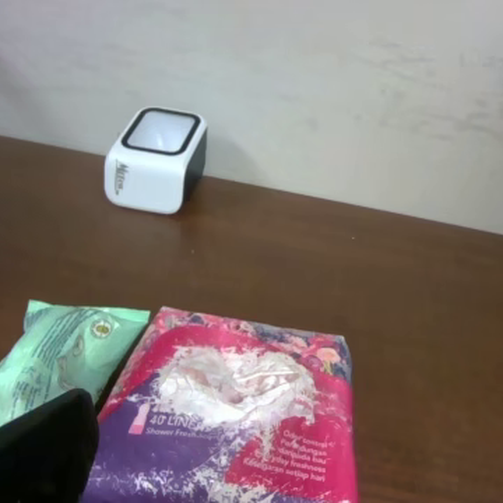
Would the centre of the photo get closer to the mint-green packet @ (67, 351) if the mint-green packet @ (67, 351) were nudged slightly leftward?
=> no
If someone pokes the left side of the pink packet @ (227, 418) from the camera's perspective, does it slide farther or closer with respect to the mint-green packet @ (67, 351)?
=> farther
During a right-to-left gripper sweep in the camera's view, is the pink packet @ (227, 418) reached after or before the gripper's present spot?
=> after
